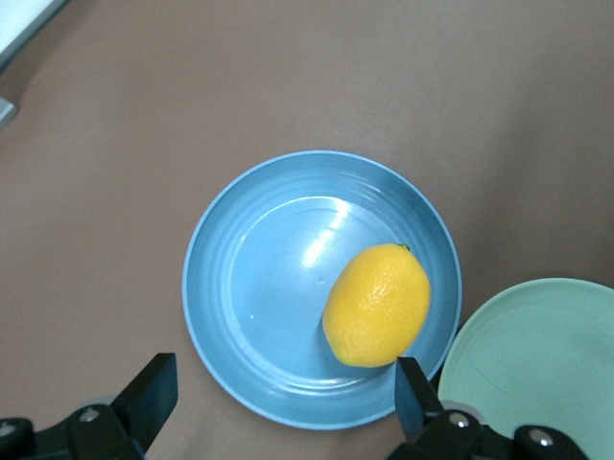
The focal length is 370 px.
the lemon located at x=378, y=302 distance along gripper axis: 57 millimetres
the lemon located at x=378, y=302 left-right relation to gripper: right
